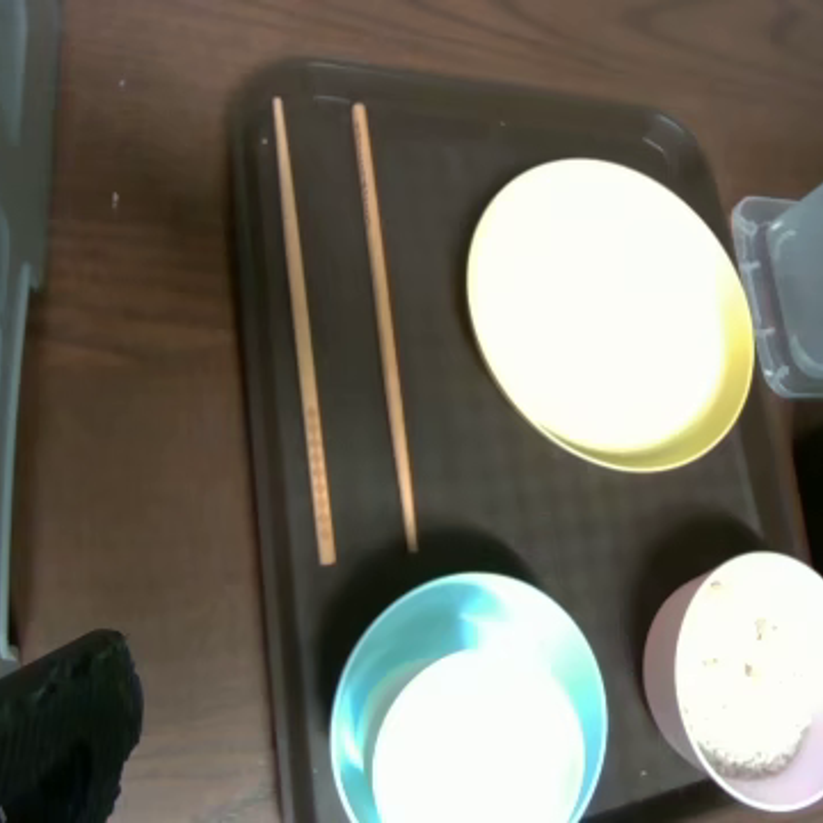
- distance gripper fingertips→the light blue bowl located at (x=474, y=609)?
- 228 millimetres
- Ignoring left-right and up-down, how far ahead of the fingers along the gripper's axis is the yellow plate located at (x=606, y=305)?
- 350 millimetres
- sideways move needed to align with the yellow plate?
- 74 millimetres to the right
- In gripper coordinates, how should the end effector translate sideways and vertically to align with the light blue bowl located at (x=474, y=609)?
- 3 millimetres to the left and 142 millimetres down
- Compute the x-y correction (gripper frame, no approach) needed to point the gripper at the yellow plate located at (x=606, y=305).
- 74 millimetres to the right and 62 millimetres down
